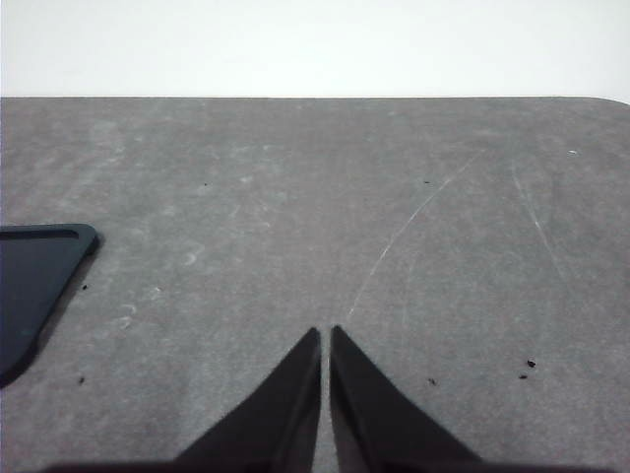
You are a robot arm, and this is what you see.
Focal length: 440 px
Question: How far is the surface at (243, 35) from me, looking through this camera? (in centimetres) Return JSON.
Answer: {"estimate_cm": 63.4}

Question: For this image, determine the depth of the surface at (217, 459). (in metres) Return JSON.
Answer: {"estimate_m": 0.067}

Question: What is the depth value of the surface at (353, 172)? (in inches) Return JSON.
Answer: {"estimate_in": 18.5}

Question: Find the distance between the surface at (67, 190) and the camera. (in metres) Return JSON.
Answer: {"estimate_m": 0.428}

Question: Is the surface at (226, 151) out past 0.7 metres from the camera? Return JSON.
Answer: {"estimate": false}

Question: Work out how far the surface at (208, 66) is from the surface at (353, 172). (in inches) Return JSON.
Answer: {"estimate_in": 12.9}

